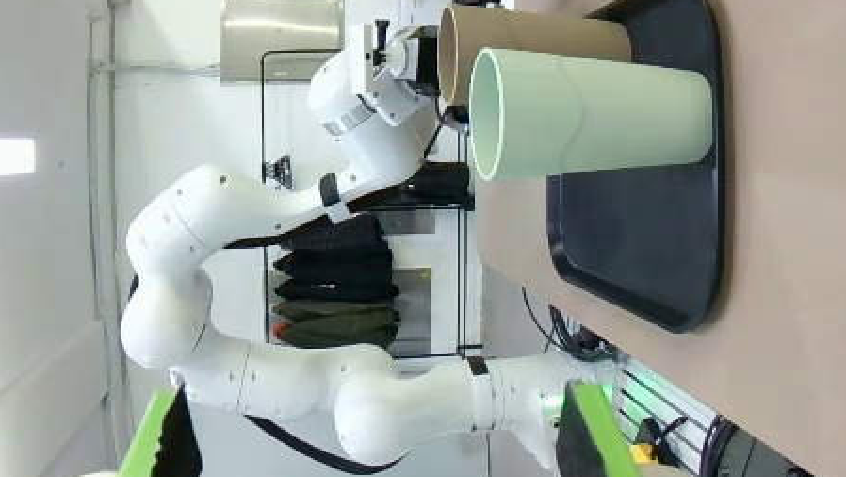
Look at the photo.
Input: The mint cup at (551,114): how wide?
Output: 72 mm
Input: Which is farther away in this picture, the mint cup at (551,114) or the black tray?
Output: the black tray
